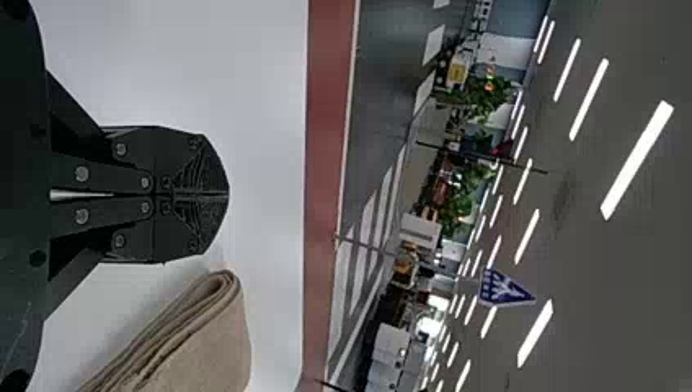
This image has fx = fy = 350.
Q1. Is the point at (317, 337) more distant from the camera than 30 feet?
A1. No.

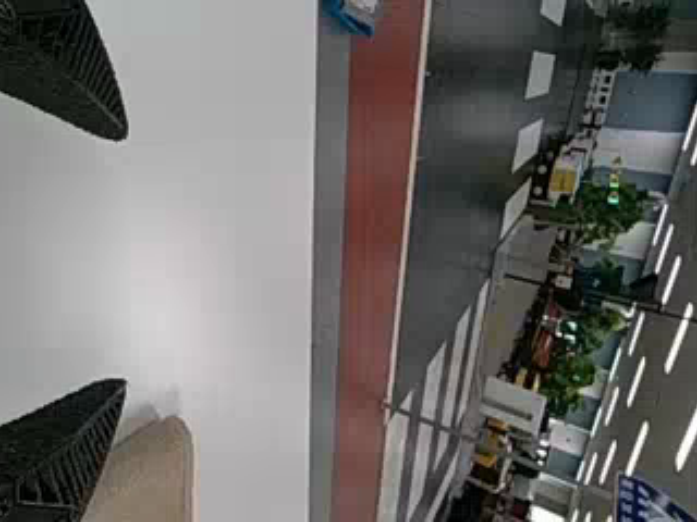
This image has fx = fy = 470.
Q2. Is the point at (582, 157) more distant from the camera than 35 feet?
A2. No.

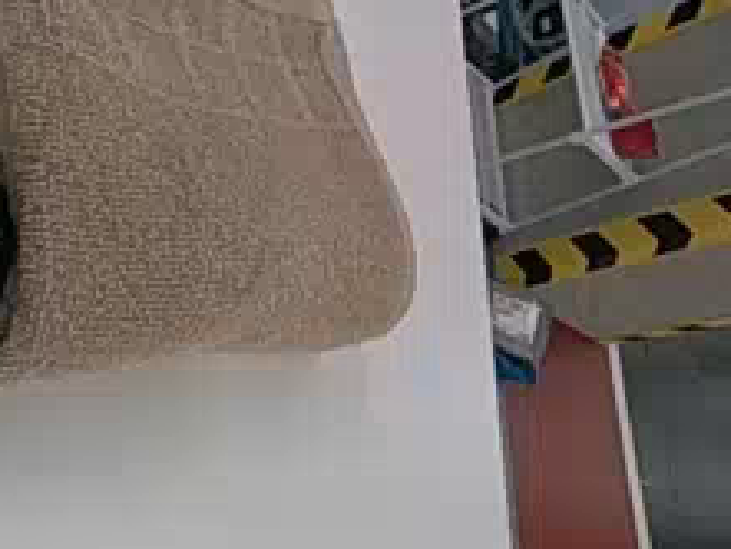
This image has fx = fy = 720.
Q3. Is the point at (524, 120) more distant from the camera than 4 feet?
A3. Yes.

